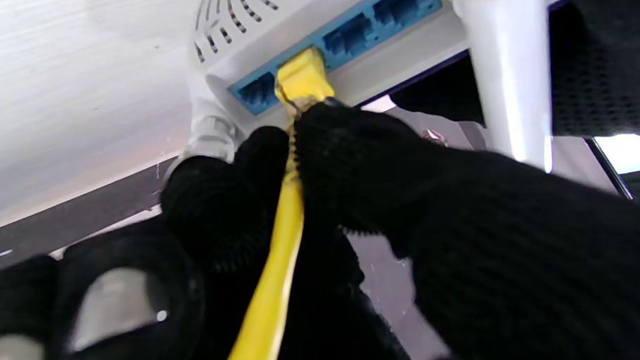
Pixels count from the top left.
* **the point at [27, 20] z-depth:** 6 inches
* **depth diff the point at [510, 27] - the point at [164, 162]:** -17 inches
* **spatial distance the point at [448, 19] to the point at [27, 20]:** 7 inches
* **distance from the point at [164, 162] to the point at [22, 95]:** 12 inches
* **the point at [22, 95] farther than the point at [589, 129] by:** 4 inches
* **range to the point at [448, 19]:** 3 inches
